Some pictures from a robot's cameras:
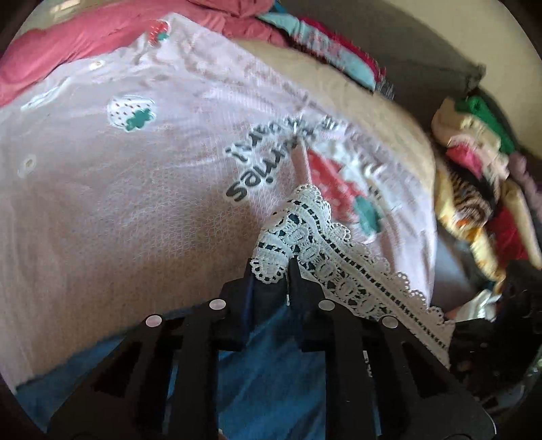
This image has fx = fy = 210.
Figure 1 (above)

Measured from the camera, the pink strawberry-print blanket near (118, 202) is 13.4 cm away.
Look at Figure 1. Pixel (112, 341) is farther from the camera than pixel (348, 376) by 3.8 cm.
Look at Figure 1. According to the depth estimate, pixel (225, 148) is 19.2 cm from the camera.
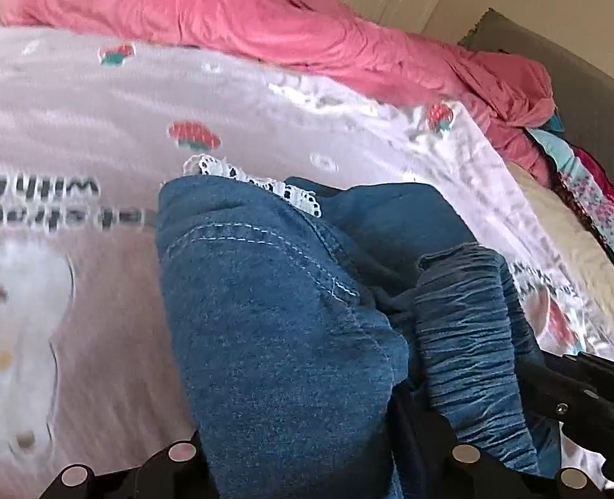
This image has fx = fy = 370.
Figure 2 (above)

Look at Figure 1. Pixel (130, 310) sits 9.9 cm from the camera.
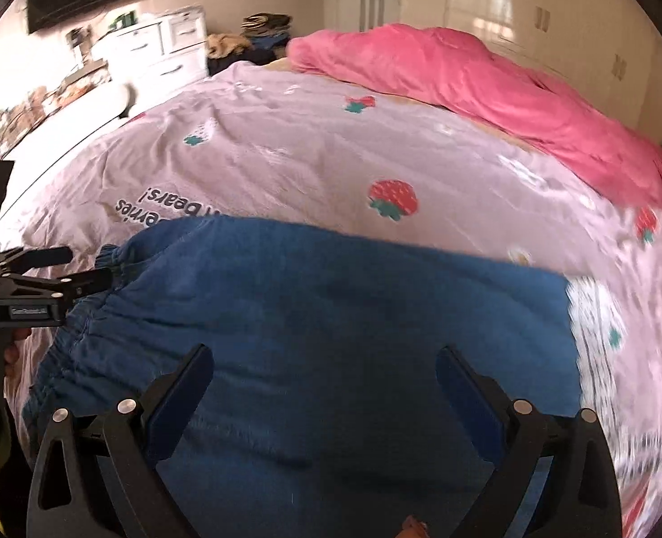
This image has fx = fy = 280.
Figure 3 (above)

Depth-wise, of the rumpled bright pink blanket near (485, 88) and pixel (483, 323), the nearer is pixel (483, 323).
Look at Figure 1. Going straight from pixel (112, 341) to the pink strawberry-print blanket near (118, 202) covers 10.5 cm.
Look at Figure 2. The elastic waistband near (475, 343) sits 11.7 cm from the camera.
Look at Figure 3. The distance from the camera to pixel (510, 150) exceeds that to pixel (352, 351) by 21.0 cm.
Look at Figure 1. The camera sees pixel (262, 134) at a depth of 21.1 cm.
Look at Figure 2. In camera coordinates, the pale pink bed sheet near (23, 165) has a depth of 23.5 cm.
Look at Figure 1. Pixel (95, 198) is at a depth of 12.7 cm.
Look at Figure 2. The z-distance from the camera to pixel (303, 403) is 8.4 cm.
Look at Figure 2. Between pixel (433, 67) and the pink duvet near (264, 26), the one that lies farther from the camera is pixel (433, 67).
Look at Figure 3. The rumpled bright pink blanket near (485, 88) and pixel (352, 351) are 62.9 cm apart.
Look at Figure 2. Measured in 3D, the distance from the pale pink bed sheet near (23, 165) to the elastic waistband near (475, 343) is 33.6 cm.
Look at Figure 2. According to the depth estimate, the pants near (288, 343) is 9.3 cm from the camera.
